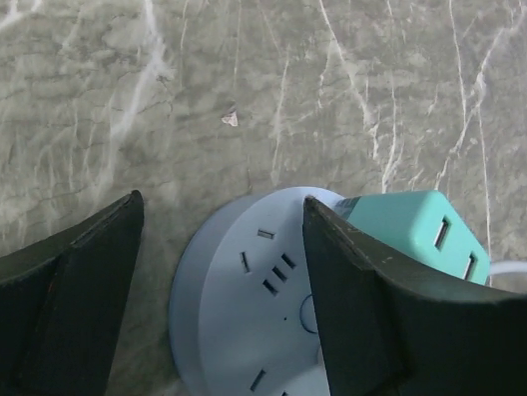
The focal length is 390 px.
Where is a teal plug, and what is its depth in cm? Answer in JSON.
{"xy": [419, 223], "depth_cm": 12.1}
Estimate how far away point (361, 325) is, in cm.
8.3
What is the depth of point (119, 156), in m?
0.155
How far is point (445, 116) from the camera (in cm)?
27.2
